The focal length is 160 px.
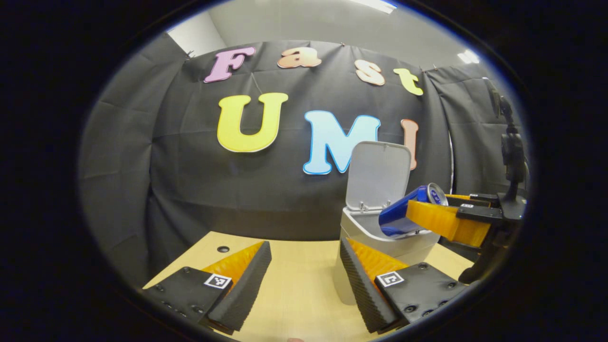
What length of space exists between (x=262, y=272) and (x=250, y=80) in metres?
0.87

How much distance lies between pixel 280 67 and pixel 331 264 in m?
1.09

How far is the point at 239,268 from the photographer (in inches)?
3.22

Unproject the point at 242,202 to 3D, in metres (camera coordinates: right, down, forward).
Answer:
(-0.285, 0.142, 0.665)

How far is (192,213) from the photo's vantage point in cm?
63.6

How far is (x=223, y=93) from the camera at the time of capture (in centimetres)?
60.3

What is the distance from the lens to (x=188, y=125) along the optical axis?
0.59 m

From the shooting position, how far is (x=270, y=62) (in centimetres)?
61.3

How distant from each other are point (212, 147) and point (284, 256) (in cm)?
64.1

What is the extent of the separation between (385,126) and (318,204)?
0.60 meters

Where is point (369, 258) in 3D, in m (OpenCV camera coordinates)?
(0.051, 0.071, 0.091)

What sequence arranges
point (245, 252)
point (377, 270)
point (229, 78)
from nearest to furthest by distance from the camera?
point (377, 270)
point (245, 252)
point (229, 78)

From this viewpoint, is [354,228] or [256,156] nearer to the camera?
[354,228]

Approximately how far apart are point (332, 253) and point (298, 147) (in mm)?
550

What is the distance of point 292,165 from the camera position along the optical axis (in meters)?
0.68

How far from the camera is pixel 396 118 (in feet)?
2.31

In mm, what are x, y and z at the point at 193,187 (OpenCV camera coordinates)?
(-557, 71, 626)

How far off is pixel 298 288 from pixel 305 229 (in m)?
0.38

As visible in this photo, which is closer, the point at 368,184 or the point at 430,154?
the point at 368,184

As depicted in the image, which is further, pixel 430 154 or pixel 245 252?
pixel 430 154

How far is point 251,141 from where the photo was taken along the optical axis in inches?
25.49

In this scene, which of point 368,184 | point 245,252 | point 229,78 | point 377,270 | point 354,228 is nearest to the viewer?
point 377,270

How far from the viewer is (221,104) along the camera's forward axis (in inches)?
23.78
